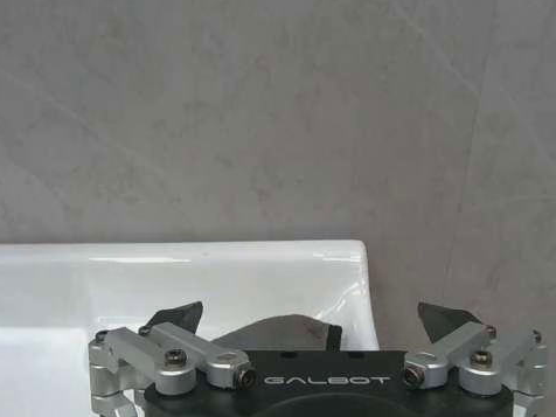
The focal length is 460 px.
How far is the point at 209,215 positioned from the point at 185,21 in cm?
14.2

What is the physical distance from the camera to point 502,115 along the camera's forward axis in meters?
0.318

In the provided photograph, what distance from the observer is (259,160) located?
13.07 inches

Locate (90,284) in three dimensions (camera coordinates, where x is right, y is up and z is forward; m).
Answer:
(-0.148, -0.060, 0.359)

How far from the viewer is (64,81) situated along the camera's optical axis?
30.3cm

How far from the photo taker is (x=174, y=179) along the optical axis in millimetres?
339

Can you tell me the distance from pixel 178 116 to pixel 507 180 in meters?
0.252

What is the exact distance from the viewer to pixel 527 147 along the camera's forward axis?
33.0 centimetres

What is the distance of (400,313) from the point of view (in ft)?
1.332

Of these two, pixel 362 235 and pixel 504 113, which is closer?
pixel 504 113

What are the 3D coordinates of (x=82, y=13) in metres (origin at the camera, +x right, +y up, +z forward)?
(-0.122, 0.122, 0.283)

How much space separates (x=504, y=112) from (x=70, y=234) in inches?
13.43

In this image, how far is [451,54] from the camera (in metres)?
0.297

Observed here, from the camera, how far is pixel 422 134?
12.76 inches

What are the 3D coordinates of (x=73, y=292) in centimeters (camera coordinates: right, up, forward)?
(-16.2, -6.7, 36.0)

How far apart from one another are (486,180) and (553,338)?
0.197 m

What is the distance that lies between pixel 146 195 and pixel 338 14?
0.618ft

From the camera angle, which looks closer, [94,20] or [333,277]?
[94,20]

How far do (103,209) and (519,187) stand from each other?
323 millimetres

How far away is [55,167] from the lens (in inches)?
13.15

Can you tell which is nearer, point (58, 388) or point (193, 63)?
point (193, 63)
